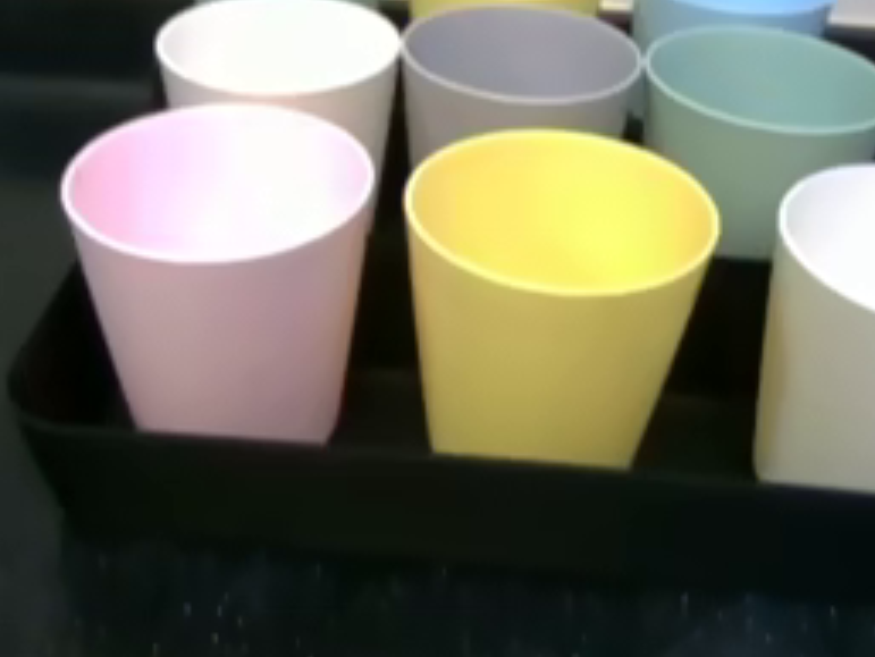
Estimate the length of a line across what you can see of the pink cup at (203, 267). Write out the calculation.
Real size ≈ 6.7 cm
Edge pixels: (80, 259), (359, 279)
Size in pixels = √((359 - 80)² + (279 - 259)²) = 280 px
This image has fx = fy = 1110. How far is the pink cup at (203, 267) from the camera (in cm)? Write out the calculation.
Depth = focal length × real size / size in pixels = 1110 × 6.7 / 280 = 26.6 cm
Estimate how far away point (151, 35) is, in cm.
48.9
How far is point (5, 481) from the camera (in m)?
0.304
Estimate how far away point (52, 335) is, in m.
0.295
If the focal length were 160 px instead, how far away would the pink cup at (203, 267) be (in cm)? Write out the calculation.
Depth = focal length × real size / size in pixels = 160 × 6.7 / 280 = 3.8 cm
